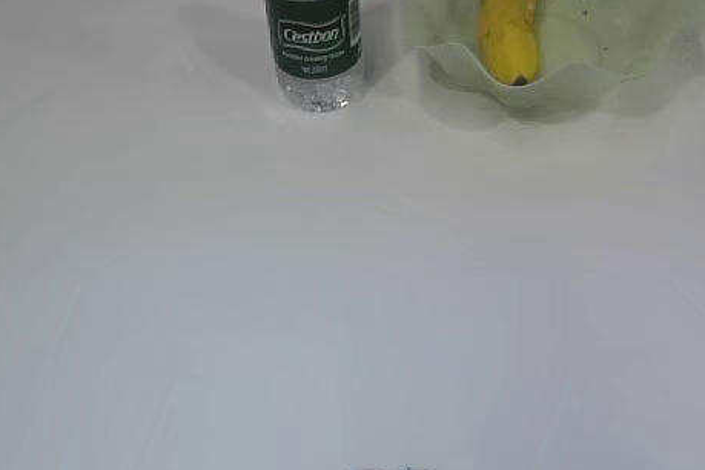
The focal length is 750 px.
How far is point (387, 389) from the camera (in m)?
0.382
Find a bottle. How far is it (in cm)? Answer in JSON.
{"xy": [314, 39], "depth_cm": 47.7}
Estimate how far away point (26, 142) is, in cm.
50.9
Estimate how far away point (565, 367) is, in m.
0.386
